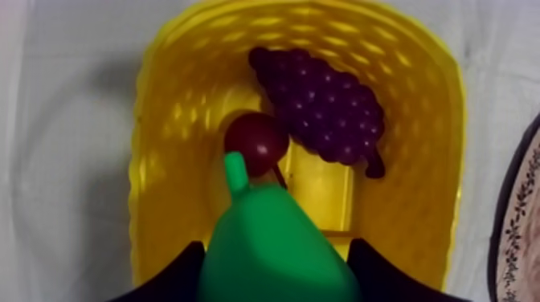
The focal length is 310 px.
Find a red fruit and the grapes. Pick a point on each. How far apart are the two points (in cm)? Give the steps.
Red fruit: pixel (255, 143), depth ≈ 22.9 cm
Grapes: pixel (321, 104), depth ≈ 22.3 cm
Difference across the image ≈ 5.6 cm
Depth difference = 22.9 - 22.3 = 0.6 cm
Straight-line distance = √(difference across the image² + depth difference²) = √(5.6² + 0.6²) = 5.6 cm
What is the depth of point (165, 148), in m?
0.196
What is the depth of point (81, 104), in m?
0.276
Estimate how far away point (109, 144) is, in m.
0.277
